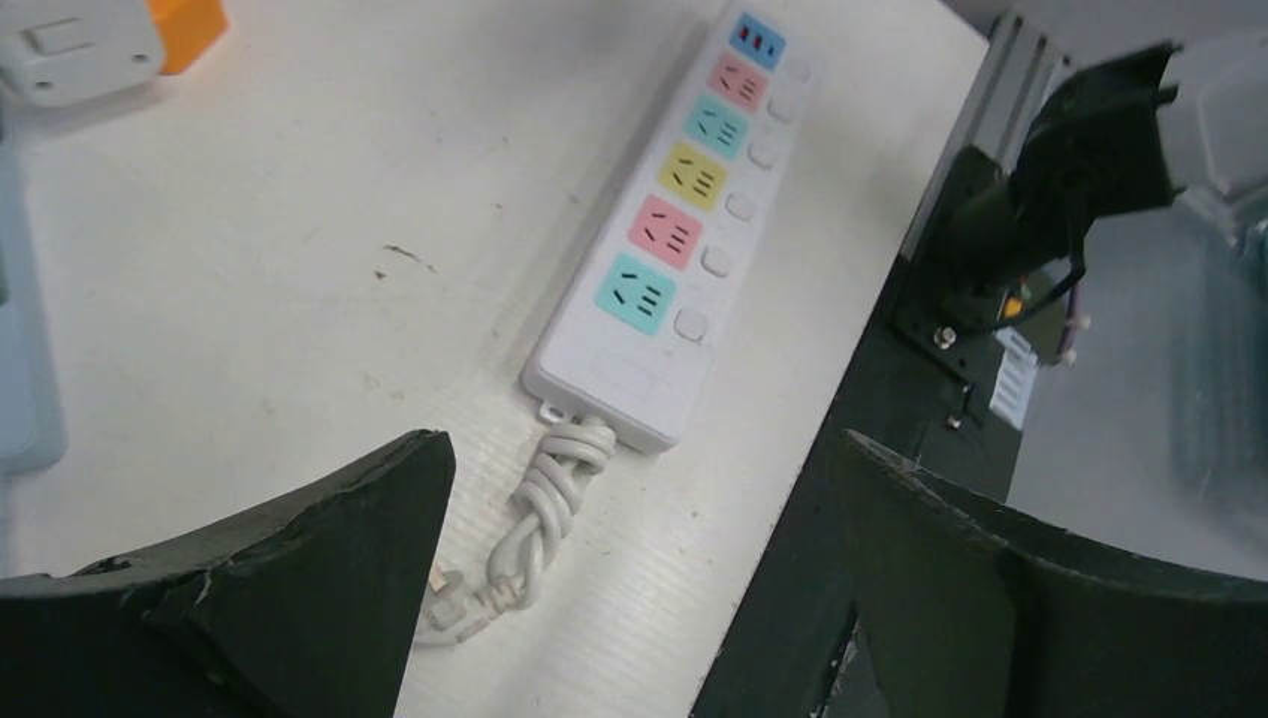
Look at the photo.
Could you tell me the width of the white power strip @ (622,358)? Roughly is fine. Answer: 8 centimeters
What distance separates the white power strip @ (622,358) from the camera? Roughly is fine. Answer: 31 centimeters, roughly.
